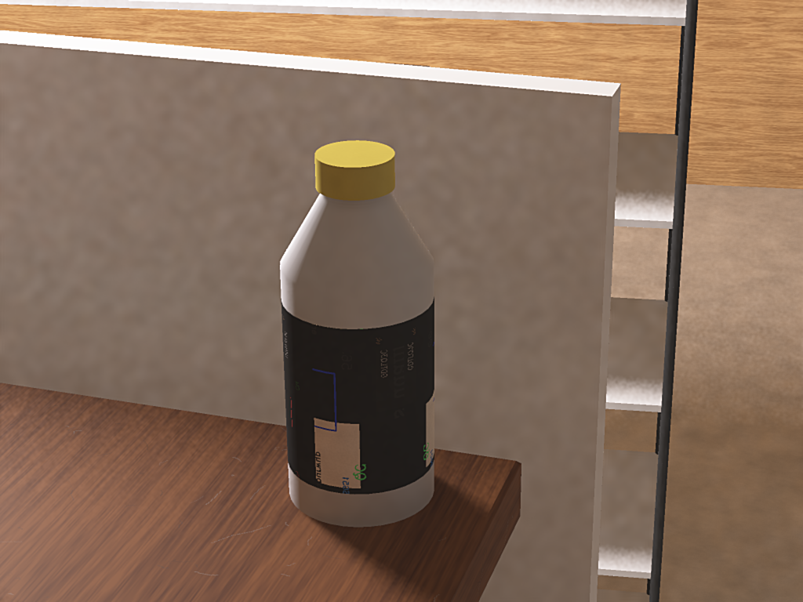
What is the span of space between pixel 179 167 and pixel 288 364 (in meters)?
0.218

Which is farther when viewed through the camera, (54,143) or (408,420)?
(54,143)

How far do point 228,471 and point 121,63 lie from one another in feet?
0.762

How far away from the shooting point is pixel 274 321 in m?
0.867

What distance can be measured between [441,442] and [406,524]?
193 millimetres

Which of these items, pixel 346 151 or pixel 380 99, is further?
pixel 380 99

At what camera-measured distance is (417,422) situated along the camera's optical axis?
66.5cm

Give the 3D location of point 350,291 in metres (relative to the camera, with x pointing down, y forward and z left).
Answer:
(-0.004, 0.630, 0.019)

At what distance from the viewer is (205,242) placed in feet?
2.823

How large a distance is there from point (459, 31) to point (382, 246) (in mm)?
2631

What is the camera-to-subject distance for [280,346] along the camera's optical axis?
0.872 meters

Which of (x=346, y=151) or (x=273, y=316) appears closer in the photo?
(x=346, y=151)

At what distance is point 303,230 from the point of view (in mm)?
646

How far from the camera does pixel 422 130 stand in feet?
2.620

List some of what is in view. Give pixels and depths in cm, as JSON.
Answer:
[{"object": "bottle", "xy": [358, 346], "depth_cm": 63.9}]

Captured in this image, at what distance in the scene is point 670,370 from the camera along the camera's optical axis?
5.298ft

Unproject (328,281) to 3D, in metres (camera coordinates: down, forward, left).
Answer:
(-0.007, 0.632, 0.027)

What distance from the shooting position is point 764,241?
300.8 cm
